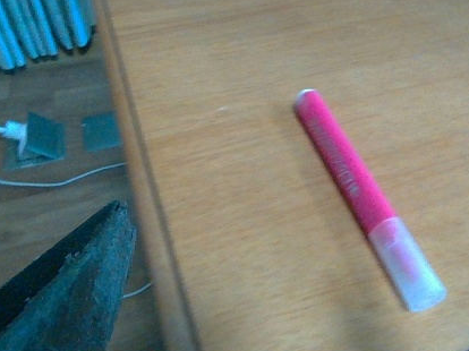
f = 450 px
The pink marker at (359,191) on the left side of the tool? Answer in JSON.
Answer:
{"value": false}
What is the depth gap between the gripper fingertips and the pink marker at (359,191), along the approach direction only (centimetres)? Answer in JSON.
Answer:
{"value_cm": 8.9}
